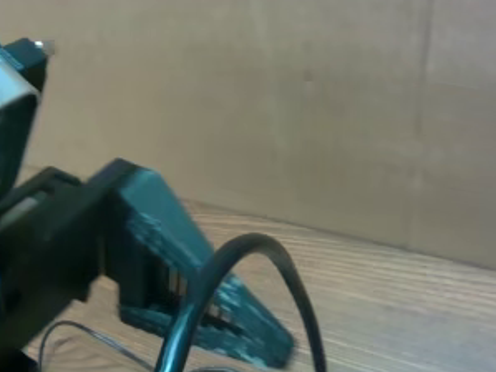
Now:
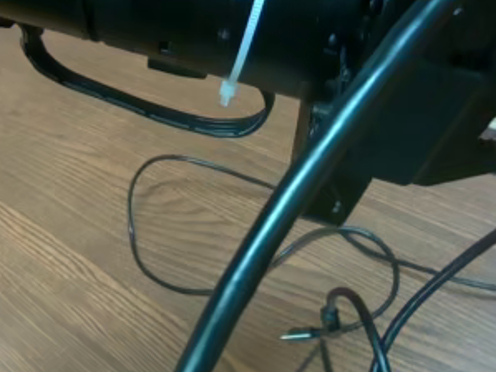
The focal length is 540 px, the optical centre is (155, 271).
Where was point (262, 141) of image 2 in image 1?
hidden
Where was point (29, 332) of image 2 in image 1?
out of view
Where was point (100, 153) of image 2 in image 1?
hidden
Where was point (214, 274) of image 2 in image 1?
out of view
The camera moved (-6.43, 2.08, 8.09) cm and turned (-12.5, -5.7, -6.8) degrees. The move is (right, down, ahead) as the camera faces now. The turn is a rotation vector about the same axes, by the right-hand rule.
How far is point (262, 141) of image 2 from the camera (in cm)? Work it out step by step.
In image 1: hidden, so can't triangulate
Depth by eye ~ 62.5 cm
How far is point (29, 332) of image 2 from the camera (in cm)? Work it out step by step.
In image 1: out of view, so can't triangulate
Depth by eye ~ 62.8 cm
